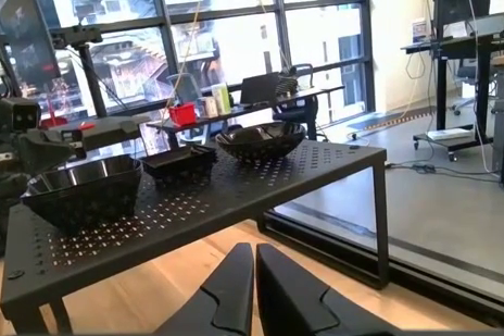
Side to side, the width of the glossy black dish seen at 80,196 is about 0.078 metres.
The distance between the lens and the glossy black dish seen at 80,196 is 0.256 metres.
